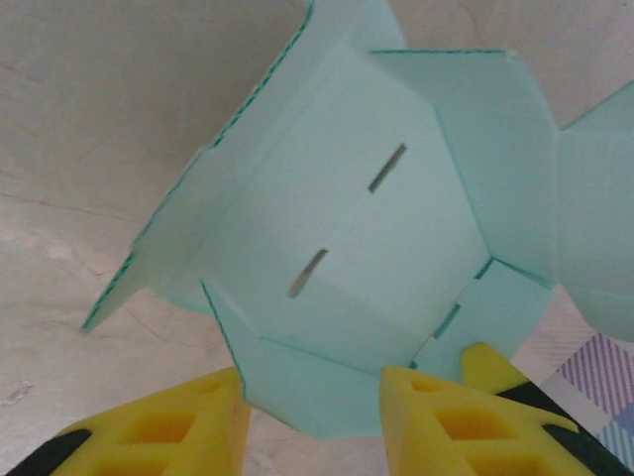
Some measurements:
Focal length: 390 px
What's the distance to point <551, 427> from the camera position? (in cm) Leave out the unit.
6.2
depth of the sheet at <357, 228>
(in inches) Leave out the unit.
6.5
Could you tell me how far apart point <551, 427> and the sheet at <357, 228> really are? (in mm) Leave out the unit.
110
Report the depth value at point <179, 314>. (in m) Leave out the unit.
0.157
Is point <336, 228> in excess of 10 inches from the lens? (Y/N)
N
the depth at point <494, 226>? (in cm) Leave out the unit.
19.7
